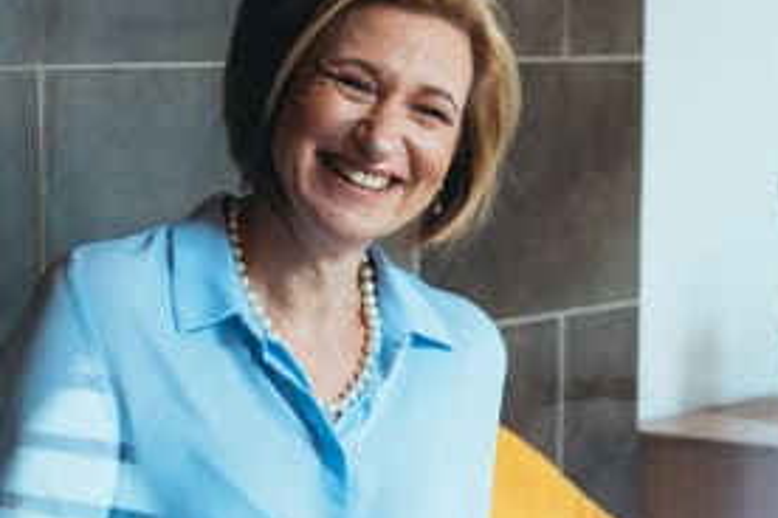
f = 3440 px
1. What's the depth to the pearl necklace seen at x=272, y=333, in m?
2.456 meters
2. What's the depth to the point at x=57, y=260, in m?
2.564 meters
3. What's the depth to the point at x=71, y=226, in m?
2.568 meters
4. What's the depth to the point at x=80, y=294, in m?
2.547 meters
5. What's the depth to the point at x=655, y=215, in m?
2.449 meters
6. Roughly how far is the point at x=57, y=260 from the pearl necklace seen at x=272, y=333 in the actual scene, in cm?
20.9 centimeters
